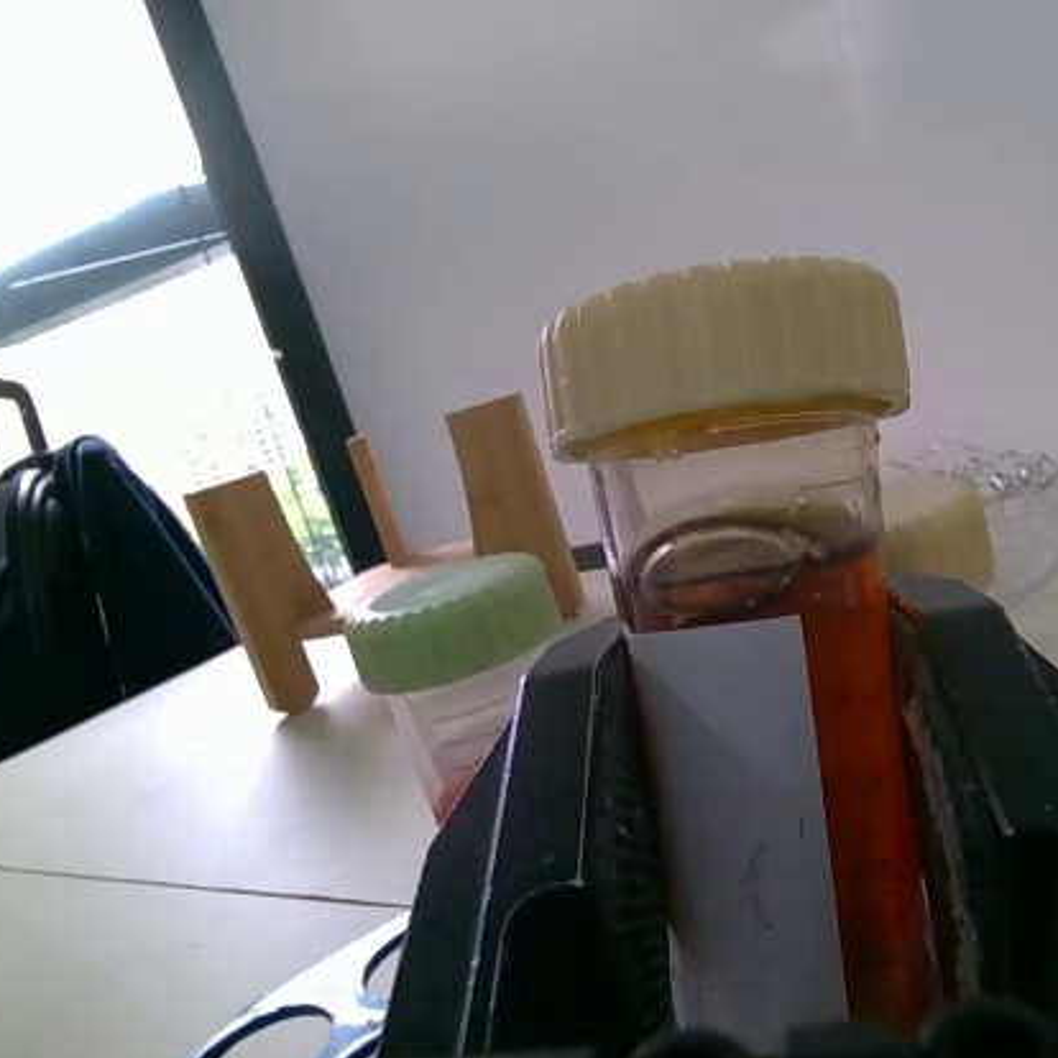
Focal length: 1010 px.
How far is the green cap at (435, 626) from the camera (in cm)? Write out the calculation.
Actual size ~ 3.3 cm
Edge pixels: (354, 654), (550, 588)
Apparent size = sqrt((550 - 354)**2 + (654 - 588)**2) = 207 px
Depth = focal length * actual size / apparent size = 1010 * 3.3 / 207 = 16.1 cm
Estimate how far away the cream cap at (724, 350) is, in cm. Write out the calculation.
Actual size ~ 3.0 cm
Edge pixels: (543, 376), (900, 325)
Apparent size = sqrt((900 - 543)**2 + (376 - 325)**2) = 361 px
Depth = focal length * actual size / apparent size = 1010 * 3.0 / 361 = 8.4 cm
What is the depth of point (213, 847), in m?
0.388
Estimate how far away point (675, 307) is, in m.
0.079
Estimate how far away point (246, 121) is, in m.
0.875
